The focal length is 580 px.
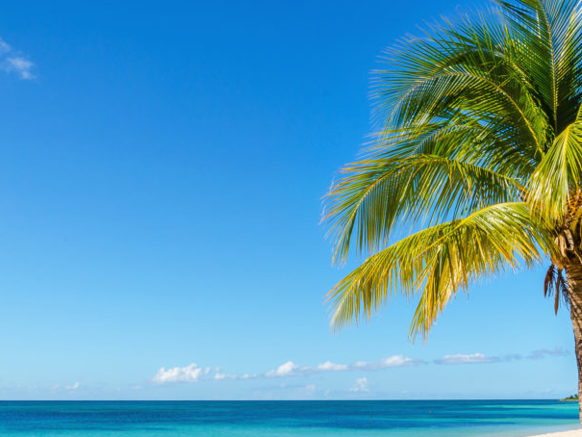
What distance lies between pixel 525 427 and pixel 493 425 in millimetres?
3129

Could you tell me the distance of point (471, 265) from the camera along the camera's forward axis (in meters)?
6.44

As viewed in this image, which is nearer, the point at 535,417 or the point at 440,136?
the point at 440,136

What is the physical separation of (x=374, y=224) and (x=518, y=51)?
2625 mm

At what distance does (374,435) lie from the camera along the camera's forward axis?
24538 mm

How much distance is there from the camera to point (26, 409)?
260 feet

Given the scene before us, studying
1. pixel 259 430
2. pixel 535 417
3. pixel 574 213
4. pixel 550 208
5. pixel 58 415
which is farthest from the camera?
pixel 58 415

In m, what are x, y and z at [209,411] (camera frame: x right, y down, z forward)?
(-10.32, 24.50, 72.44)

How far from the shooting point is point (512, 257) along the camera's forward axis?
5.95 meters

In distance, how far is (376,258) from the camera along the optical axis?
6.70 m

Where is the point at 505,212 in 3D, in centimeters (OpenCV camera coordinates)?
(230, -6, 610)

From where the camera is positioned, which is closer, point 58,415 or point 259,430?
point 259,430

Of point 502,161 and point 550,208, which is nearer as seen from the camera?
point 550,208

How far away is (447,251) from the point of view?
6.48m

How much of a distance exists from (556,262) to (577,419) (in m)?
42.5

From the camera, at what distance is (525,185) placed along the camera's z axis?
7.16 m

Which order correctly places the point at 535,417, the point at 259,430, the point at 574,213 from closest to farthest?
1. the point at 574,213
2. the point at 259,430
3. the point at 535,417

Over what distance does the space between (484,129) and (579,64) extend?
1273mm

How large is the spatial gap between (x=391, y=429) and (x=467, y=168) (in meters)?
25.3

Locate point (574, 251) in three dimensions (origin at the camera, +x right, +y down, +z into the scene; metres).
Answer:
(3.22, 0.38, 6.43)

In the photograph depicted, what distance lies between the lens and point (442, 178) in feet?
22.4

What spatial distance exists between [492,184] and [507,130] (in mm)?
679

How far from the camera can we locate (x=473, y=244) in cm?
640
